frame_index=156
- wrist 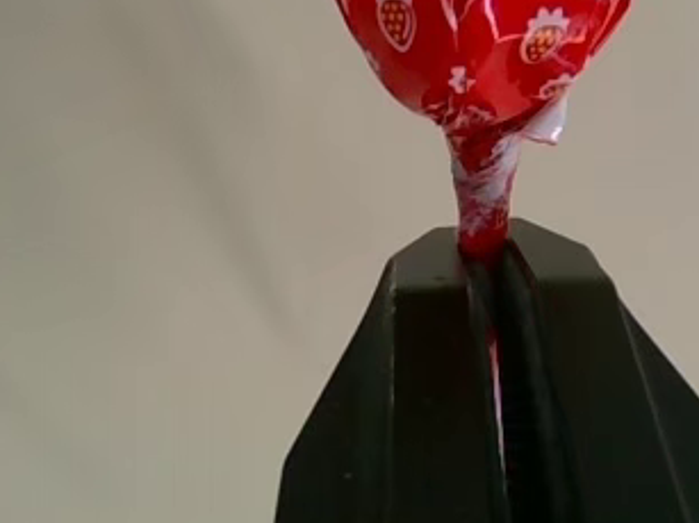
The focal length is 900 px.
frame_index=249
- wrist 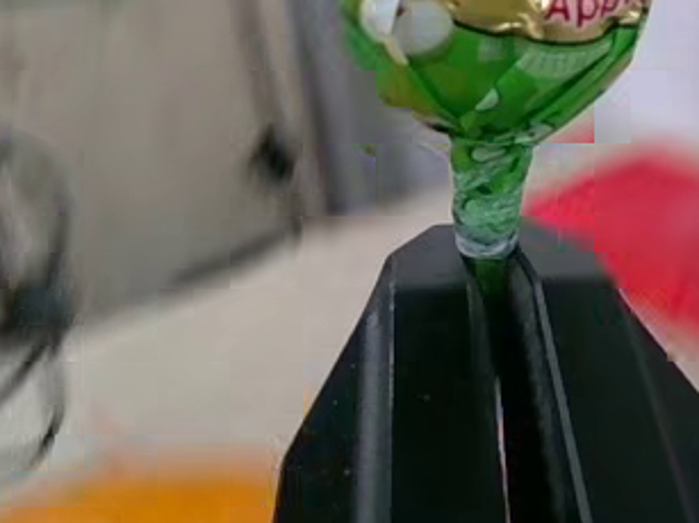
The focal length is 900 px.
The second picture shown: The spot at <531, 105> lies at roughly 7.4 centimeters from the camera.
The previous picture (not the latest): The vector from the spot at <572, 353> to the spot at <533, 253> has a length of 1.6 centimeters.
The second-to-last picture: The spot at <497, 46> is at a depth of 7.4 centimeters.
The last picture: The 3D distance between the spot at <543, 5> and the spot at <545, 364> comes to 2.9 centimeters.
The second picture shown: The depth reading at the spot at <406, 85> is 7.6 centimeters.
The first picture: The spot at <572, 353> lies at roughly 7.2 centimeters from the camera.
